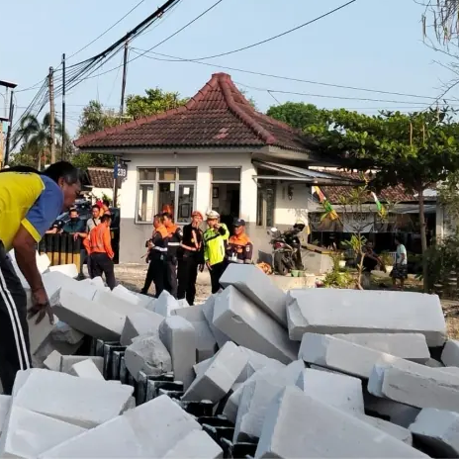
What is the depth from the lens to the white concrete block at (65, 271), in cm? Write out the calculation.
Opposite edges: (49, 267), (78, 275)
Actual size across the line of sight ≈ 35.2 cm
Size in pixels = √((78 − 49)² + (275 − 267)²) = 30 px
Focal length ≈ 730 px
Depth = focal length × actual size ÷ size in pixels = 730 × 35.2 ÷ 30 = 856.5 cm
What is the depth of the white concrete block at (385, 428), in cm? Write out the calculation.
Opposite edges: (358, 415), (412, 444)
Actual size across the line of sight ≈ 27.9 cm
Size in pixels = √((412 − 358)² + (444 − 415)²) = 61 px
Depth = focal length × actual size ÷ size in pixels = 730 × 27.9 ÷ 61 = 333.9 cm
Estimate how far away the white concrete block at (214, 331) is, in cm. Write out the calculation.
Opposite edges: (208, 296), (222, 345)
Actual size across the line of sight ≈ 35.8 cm
Size in pixels = √((222 − 208)² + (345 − 296)²) = 51 px
Depth = focal length × actual size ÷ size in pixels = 730 × 35.8 ÷ 51 = 512.4 cm
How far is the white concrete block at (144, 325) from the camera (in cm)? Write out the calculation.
Opposite edges: (121, 333), (164, 318)
Actual size across the line of sight ≈ 31.9 cm
Size in pixels = √((164 − 121)² + (333 − 318)²) = 46 px
Depth = focal length × actual size ÷ size in pixels = 730 × 31.9 ÷ 46 = 506.2 cm
